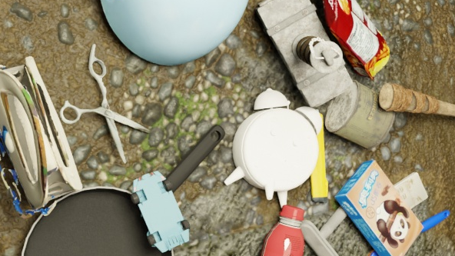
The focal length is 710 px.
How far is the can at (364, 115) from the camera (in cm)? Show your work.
Edge pixels: (330, 101), (390, 129)
Real size across the line of sight: about 10.5 cm
Apparent size = sqrt((390 - 330)^2 + (129 - 101)^2) = 66 px
Depth = focal length * real size / apparent size = 710 * 10.5 / 66 = 113.0 cm
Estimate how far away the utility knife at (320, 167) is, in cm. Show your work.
Edge pixels: (316, 110), (322, 201)
Real size across the line of sight: about 14.7 cm
Apparent size = sqrt((322 - 316)^2 + (201 - 110)^2) = 91 px
Depth = focal length * real size / apparent size = 710 * 14.7 / 91 = 114.7 cm
